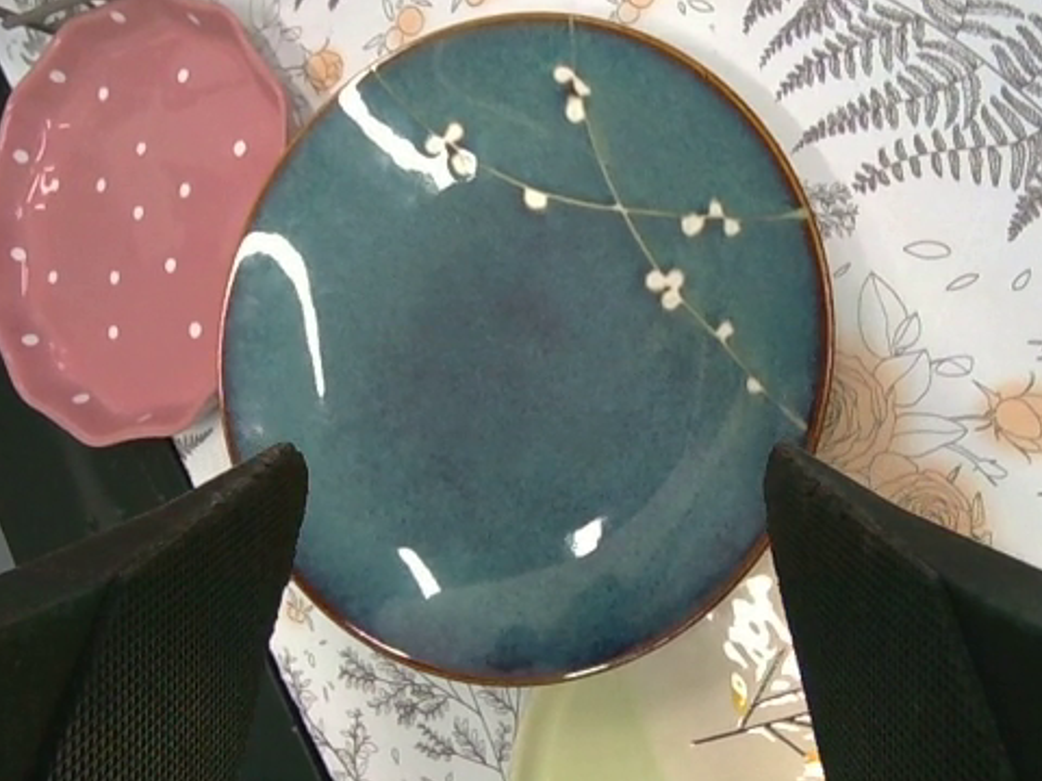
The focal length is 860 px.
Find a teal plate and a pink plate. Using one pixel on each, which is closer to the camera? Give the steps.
Teal plate: pixel (526, 311), depth ≈ 29.1 cm
Pink plate: pixel (144, 126), depth ≈ 37.9 cm
Compare the depths: 29.1 < 37.9
Closer to the camera: teal plate
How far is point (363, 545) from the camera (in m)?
0.295
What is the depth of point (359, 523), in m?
0.298
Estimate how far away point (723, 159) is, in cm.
25.3
